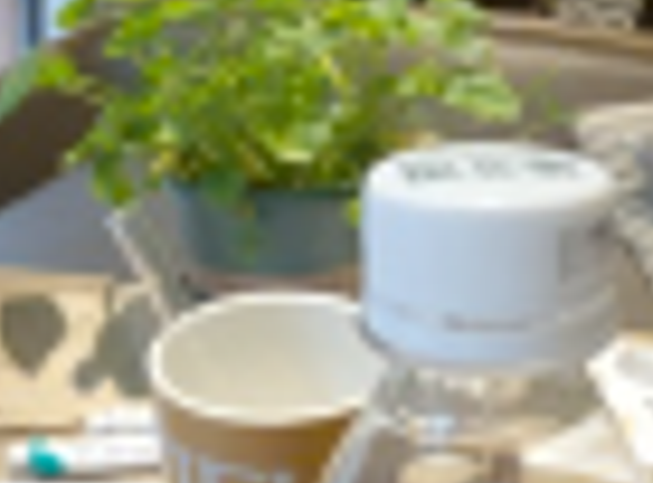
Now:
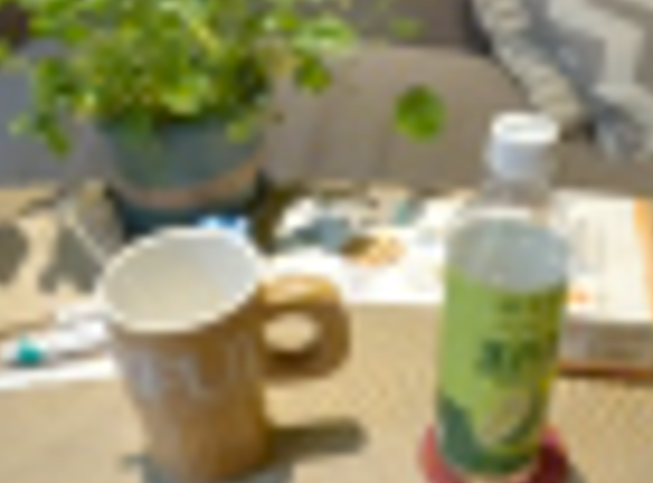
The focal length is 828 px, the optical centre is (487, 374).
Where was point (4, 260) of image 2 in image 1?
[33, 343]
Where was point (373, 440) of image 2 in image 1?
out of view
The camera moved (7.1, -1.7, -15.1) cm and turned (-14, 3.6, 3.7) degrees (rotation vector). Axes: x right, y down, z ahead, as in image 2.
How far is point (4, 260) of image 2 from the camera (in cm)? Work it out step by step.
In image 1: (33, 343)
Lens distortion: too large to triangulate
Depth by eye ≈ 56.4 cm
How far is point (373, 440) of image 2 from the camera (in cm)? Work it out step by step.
In image 1: out of view, so can't triangulate
Depth by eye ≈ 50.9 cm
